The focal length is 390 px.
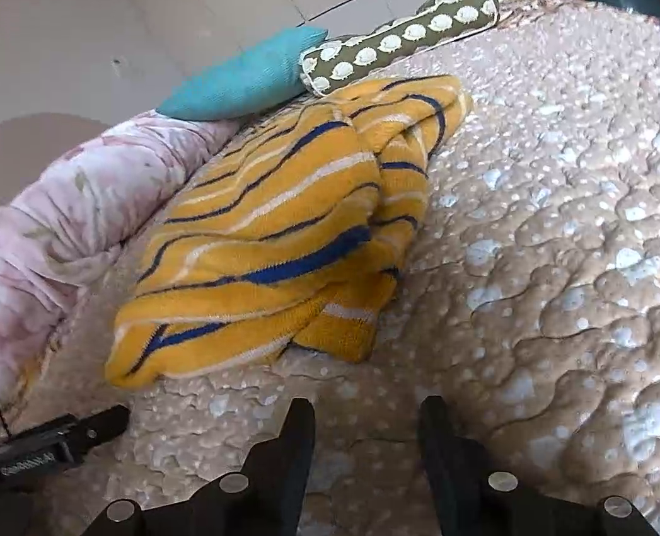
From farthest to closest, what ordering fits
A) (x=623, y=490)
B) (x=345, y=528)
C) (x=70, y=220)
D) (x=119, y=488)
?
(x=70, y=220) → (x=119, y=488) → (x=345, y=528) → (x=623, y=490)

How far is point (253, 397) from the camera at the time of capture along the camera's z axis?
15.3 cm

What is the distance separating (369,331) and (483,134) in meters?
0.168

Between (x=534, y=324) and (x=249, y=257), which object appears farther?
(x=249, y=257)

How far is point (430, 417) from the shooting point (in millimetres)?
92

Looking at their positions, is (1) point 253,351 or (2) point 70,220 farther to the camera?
(2) point 70,220

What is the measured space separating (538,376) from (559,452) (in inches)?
0.97

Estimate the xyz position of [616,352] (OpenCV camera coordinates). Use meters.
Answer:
(0.080, 0.022, 0.085)

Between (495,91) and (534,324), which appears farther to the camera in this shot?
(495,91)

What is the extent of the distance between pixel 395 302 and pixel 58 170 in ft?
2.438

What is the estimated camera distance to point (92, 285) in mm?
631

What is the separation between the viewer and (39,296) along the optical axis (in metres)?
0.546

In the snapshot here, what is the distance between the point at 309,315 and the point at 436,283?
52 mm

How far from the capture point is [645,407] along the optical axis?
69 mm

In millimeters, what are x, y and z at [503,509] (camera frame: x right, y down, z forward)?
(33, 46, 58)

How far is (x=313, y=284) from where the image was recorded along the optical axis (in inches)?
6.13

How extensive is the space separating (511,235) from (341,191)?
74 mm

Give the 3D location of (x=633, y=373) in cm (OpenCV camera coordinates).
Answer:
(8.1, 2.6, 7.7)

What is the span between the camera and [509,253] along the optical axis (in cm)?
14.0

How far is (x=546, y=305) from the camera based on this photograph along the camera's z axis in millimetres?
111

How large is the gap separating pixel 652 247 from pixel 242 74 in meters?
0.845

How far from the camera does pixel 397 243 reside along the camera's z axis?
0.166 m

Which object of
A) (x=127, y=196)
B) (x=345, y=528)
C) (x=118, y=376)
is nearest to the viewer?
(x=345, y=528)
